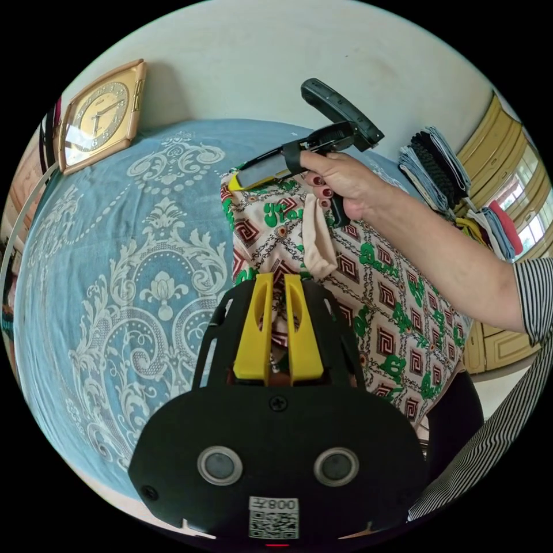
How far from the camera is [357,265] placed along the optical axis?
0.736 ft

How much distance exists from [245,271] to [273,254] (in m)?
0.04

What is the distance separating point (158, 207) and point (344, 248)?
0.955 feet

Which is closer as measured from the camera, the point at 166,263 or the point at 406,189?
the point at 166,263

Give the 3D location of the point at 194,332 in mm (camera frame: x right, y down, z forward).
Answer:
(-83, 51, 143)

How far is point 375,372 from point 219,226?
27.8 centimetres

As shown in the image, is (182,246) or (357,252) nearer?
(182,246)

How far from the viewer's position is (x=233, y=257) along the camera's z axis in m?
0.18

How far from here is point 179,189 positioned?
20.8 cm

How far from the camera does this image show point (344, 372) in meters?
0.06

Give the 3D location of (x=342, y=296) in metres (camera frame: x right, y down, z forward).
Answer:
(0.081, 0.020, 0.195)

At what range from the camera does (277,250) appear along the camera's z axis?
192mm

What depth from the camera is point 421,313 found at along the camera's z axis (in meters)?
0.22

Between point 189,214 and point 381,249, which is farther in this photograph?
point 381,249

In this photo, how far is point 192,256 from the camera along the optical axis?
174 mm

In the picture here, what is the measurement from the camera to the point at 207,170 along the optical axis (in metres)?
0.24

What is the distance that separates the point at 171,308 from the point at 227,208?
0.469ft

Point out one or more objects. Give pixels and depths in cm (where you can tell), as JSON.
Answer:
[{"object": "blue bedspread", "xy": [115, 242]}, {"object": "tricolor sleeveless sweater", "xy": [374, 288], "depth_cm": 21.4}]
